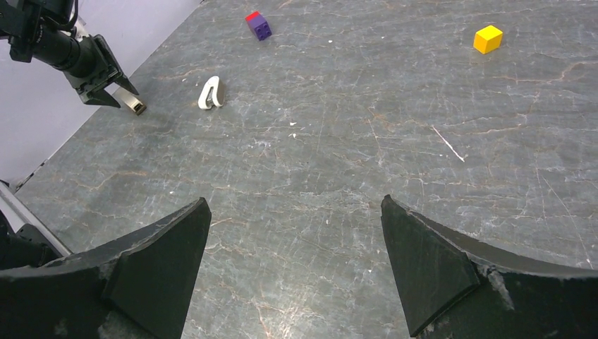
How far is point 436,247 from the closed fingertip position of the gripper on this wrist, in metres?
0.073

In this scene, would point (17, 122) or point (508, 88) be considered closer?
point (508, 88)

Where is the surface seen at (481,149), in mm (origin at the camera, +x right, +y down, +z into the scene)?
(230, -26, 379)

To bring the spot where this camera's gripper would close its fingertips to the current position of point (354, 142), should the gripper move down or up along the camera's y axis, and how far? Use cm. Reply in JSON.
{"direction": "up", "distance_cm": 5.8}

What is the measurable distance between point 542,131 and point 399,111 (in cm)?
17.3

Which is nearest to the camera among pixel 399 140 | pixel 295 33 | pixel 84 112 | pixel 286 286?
pixel 286 286

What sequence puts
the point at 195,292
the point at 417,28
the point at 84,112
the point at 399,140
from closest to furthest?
the point at 195,292, the point at 399,140, the point at 417,28, the point at 84,112

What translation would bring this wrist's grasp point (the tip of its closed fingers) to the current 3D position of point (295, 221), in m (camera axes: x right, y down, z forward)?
(-0.001, 0.050, 0.253)

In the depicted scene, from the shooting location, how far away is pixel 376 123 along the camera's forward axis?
0.447m

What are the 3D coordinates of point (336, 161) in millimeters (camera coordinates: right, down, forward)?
(56, -13, 433)

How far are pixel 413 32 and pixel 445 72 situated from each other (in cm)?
11.3

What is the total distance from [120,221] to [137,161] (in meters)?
0.120

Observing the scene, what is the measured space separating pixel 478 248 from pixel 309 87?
475mm

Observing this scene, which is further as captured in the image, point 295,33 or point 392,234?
point 295,33

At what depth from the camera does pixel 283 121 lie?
0.504 metres

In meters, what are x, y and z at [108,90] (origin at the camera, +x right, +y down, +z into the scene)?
(-0.460, -0.194, 0.735)

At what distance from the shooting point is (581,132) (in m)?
0.353

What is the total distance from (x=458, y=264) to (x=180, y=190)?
474 millimetres

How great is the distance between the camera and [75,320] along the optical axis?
62 millimetres

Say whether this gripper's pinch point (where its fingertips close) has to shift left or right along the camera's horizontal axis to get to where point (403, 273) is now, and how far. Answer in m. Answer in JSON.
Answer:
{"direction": "right", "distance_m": 0.043}

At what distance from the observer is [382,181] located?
39.6 centimetres

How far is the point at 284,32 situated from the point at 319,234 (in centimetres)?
45.4

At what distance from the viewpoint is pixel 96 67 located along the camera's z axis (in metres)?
0.537

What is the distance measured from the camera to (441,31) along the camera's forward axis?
506 mm

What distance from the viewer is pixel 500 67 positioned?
17.11 inches

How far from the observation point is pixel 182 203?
477 millimetres

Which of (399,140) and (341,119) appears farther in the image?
(341,119)
